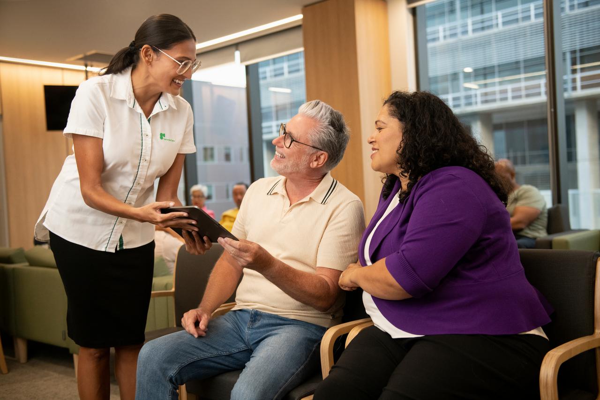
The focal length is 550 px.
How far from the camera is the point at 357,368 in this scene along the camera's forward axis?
1.55 metres

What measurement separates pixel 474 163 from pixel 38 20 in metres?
5.96

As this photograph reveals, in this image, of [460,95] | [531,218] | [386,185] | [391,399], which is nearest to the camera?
[391,399]

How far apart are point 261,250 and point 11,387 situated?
2574mm

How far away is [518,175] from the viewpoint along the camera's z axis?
5.51 metres

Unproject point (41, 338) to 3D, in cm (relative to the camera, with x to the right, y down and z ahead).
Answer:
(-178, 95, 376)

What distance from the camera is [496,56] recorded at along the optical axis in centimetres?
563

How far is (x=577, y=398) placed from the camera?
5.11ft

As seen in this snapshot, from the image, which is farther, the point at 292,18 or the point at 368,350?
the point at 292,18

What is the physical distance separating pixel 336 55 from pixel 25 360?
4.10m

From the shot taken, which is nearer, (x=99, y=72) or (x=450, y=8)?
(x=99, y=72)

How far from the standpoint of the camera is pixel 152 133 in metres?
2.05

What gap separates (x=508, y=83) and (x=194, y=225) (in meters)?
4.70

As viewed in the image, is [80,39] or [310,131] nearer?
[310,131]

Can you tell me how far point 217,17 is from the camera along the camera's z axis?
250 inches

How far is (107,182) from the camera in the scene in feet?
6.57

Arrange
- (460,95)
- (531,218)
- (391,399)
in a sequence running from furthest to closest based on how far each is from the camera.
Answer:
1. (460,95)
2. (531,218)
3. (391,399)

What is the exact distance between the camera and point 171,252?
3865 mm

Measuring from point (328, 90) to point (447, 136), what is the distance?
177 inches

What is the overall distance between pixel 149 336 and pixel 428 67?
4.76 m

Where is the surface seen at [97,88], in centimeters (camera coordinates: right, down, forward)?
(-71, -39, 191)

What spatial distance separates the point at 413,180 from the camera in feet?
5.48

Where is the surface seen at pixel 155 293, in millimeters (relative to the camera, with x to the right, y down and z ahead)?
(-738, 478, 2795)
